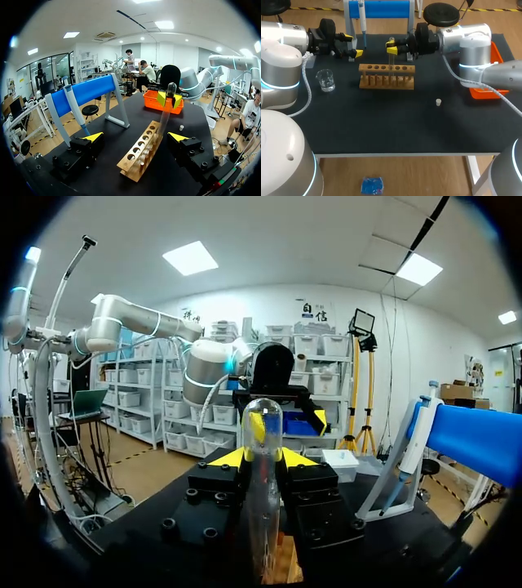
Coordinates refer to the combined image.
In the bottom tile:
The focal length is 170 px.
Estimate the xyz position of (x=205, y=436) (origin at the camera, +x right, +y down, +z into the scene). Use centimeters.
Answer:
(-76.0, 63.7, 208.6)

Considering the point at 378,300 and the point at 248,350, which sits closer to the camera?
the point at 248,350

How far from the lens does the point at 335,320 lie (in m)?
2.187

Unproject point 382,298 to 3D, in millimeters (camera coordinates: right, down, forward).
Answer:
(1932, -1448, 2033)

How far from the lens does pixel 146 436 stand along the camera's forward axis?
7.379 feet

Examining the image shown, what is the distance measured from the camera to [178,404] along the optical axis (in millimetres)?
2017

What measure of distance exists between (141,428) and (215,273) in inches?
107.75

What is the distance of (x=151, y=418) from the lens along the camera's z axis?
2.095m

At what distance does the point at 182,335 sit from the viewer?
2.070ft

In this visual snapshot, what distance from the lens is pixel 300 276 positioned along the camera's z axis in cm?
210.7

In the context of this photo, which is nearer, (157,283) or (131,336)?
(157,283)

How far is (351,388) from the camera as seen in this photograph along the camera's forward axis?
5.378 feet

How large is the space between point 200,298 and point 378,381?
315.4cm

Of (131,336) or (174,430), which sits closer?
(174,430)

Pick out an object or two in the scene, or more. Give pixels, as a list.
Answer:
- upright test tube [263, 424]

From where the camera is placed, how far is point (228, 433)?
2.265 meters

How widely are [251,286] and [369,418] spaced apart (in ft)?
8.274

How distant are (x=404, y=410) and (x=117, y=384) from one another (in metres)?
4.911
